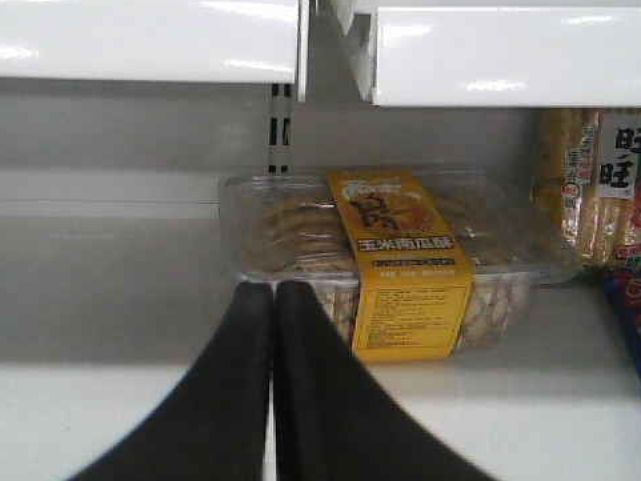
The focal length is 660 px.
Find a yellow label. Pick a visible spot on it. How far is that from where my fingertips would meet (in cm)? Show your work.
Where the fingertips would meet: pixel (272, 327), depth: about 12.0 cm
Yellow label: pixel (416, 279), depth: about 41.7 cm
Forward = object depth - fingertip depth = 41.7 - 12.0 = 29.7 cm
Right of the fingertips: about 9.1 cm
Down from the fingertips: about 4.3 cm
Distance = sqrt(forward^2 + right^2 + down^2) = sqrt(29.7^2 + 9.1^2 + 4.3^2) = 31.4 cm
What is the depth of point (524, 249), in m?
0.450
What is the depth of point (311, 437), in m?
0.070
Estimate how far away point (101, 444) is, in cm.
40.7
